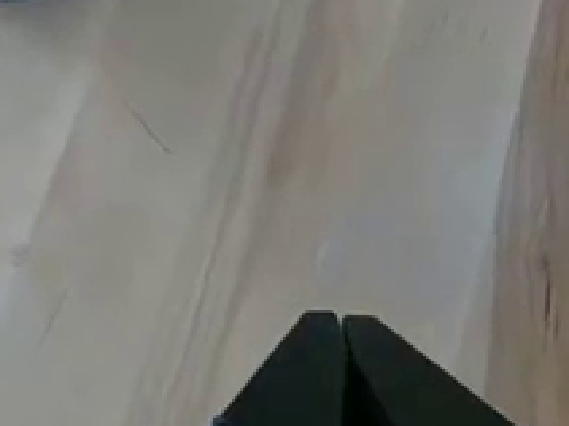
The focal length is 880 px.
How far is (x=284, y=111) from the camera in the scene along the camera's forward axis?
0.276m

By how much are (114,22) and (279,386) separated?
0.226 metres

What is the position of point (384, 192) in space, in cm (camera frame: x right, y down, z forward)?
(3.0, -0.6, 26.7)

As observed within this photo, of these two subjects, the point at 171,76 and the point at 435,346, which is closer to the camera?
the point at 435,346

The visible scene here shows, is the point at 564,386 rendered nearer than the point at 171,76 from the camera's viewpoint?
Yes

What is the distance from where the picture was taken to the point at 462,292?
0.844 ft

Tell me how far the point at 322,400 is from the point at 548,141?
0.687 feet

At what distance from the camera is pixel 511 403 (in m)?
0.248

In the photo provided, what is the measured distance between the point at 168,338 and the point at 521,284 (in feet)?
0.343

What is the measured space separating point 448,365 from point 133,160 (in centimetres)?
11.4

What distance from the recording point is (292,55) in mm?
282

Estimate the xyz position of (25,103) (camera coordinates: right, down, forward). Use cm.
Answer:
(-8.3, -3.5, 27.9)

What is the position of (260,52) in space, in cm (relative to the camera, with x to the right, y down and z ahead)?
(-0.8, -5.2, 28.2)

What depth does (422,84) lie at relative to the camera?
0.278m

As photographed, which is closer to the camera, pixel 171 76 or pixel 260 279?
pixel 260 279

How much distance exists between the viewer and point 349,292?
0.847 feet

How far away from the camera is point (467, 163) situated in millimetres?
269

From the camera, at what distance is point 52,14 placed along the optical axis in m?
0.289

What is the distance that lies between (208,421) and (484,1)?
0.524 feet

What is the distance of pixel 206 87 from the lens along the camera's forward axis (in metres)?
0.279

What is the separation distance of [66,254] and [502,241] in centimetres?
13.1
